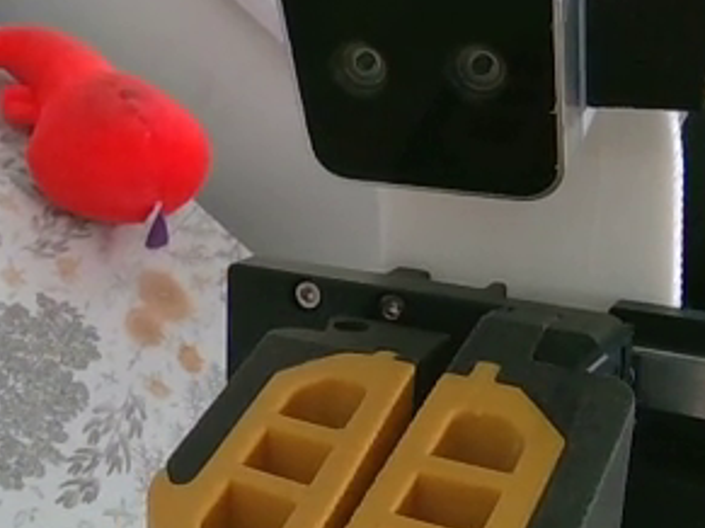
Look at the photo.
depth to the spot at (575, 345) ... 14.2cm
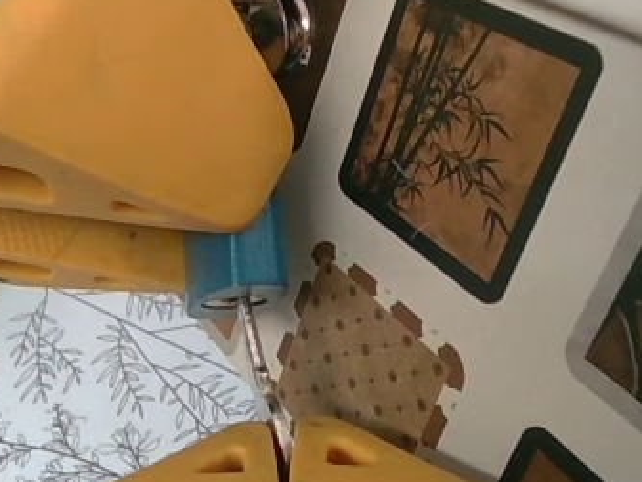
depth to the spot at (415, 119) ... 8.5cm
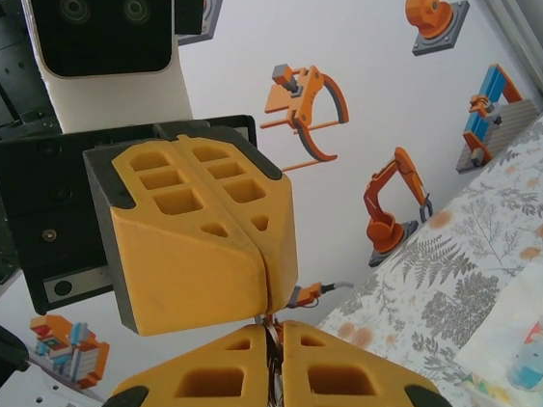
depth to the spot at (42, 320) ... 65.7cm
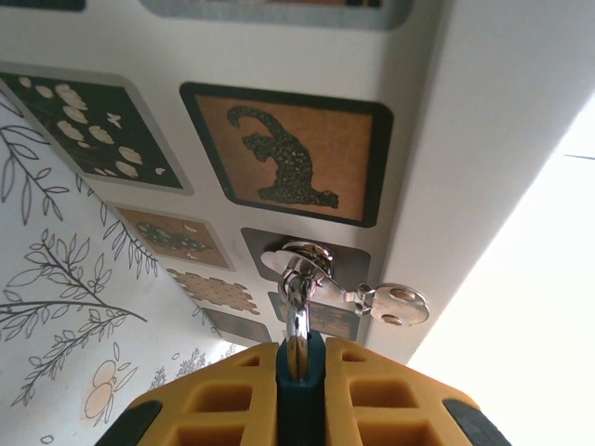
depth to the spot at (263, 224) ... 7.6cm
